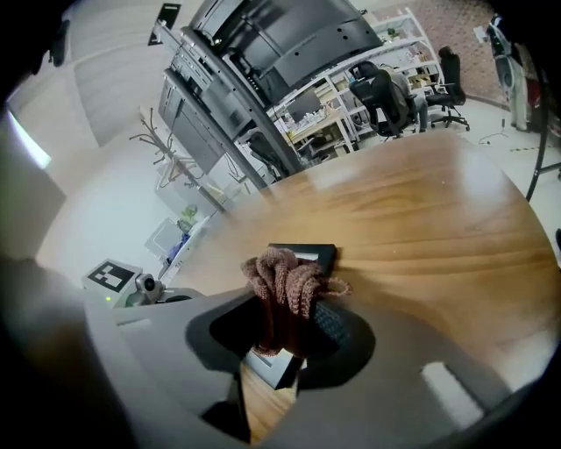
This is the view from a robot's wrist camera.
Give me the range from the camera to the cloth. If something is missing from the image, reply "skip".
Approx. 8.6 centimeters.
